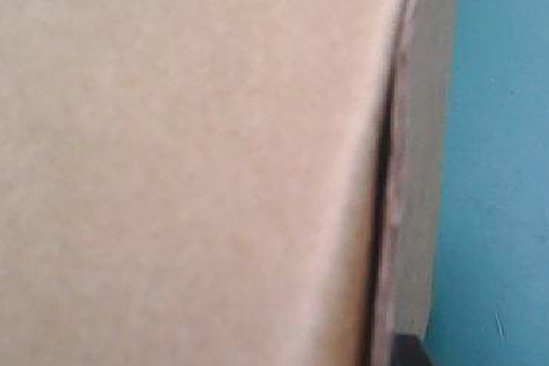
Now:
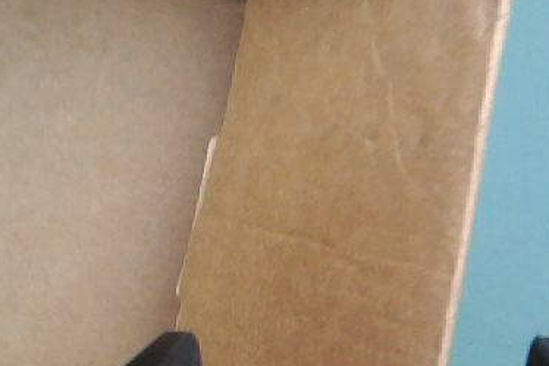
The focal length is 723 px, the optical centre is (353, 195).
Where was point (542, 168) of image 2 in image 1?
out of view
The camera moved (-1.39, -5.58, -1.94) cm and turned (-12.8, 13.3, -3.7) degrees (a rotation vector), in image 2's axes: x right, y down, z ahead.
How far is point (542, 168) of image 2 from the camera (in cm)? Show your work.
Match in image 1: out of view, so can't triangulate
Estimated depth ≈ 30.2 cm
